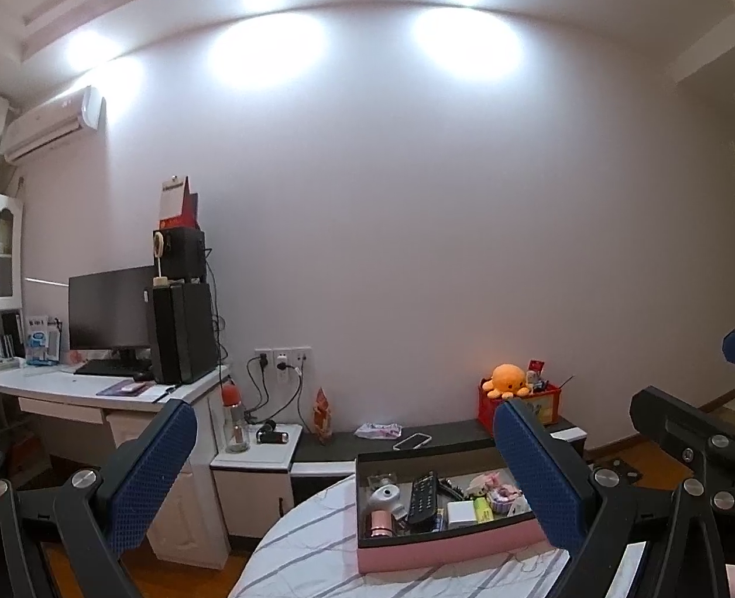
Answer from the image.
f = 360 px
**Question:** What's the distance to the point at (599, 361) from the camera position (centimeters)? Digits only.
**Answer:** 157.5

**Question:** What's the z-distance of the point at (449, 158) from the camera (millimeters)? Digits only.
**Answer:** 1512

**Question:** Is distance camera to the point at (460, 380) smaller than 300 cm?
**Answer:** yes

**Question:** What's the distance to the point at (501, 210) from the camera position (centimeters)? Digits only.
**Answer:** 152.8

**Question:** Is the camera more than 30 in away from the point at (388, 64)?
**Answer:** yes

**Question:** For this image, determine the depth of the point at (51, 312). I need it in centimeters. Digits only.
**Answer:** 146.9

